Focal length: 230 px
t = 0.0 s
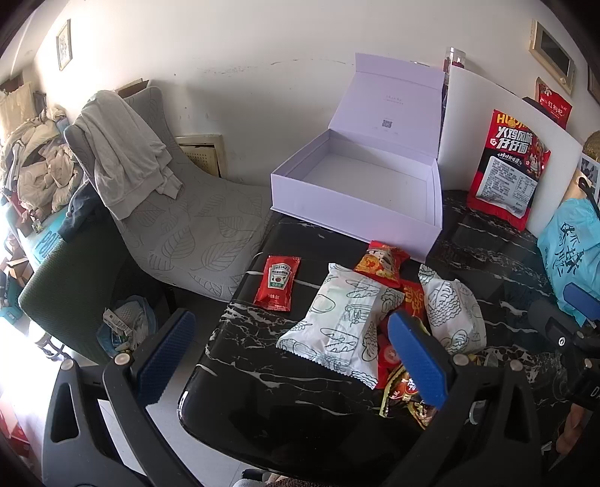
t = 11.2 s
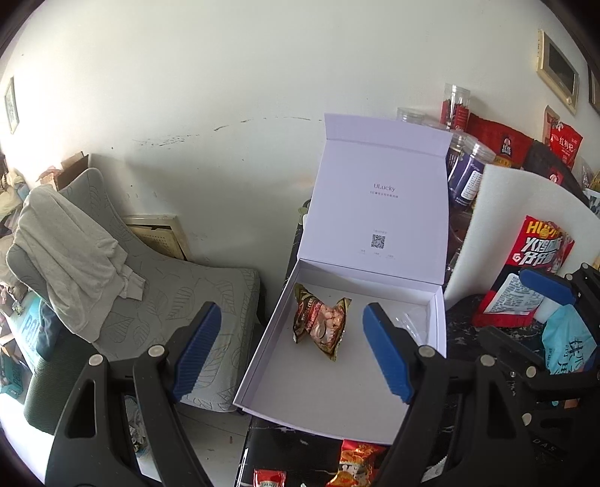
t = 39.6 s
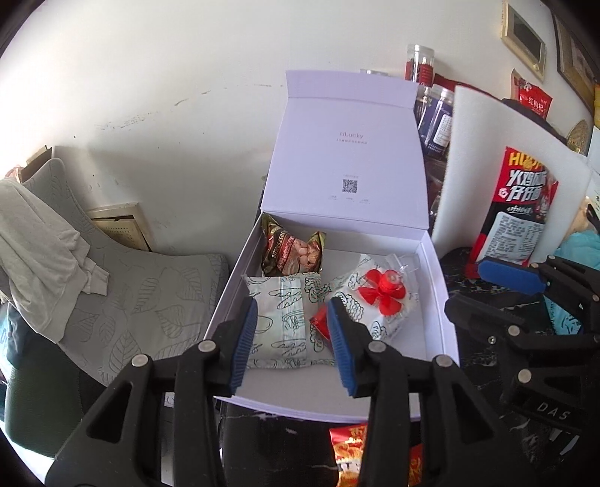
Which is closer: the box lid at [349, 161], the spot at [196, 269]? box lid at [349, 161]
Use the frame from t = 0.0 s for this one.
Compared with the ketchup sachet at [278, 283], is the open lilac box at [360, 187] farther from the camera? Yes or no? yes
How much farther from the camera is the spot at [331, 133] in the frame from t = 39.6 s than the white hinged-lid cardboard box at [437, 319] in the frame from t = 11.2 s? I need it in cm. 5.4
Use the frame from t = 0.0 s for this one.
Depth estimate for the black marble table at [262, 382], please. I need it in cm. 17.1
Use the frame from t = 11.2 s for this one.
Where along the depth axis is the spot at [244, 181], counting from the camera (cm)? 58.3
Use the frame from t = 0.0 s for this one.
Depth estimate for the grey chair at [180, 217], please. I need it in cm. 71.2
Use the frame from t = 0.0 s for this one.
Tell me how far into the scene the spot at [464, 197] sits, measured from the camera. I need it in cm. 36.5
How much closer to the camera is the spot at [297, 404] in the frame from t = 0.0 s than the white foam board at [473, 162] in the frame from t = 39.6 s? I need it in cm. 3.3
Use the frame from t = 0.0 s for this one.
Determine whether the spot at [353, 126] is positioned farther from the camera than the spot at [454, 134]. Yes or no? yes
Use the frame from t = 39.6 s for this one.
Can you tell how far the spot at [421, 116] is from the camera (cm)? 30.3
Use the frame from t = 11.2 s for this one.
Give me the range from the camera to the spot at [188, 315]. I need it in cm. 63.7
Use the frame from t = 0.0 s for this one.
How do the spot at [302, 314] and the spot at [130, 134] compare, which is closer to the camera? spot at [302, 314]
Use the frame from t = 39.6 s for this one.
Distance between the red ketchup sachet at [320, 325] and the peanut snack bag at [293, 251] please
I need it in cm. 8.9
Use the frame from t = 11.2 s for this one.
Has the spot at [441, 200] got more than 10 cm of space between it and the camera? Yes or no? yes
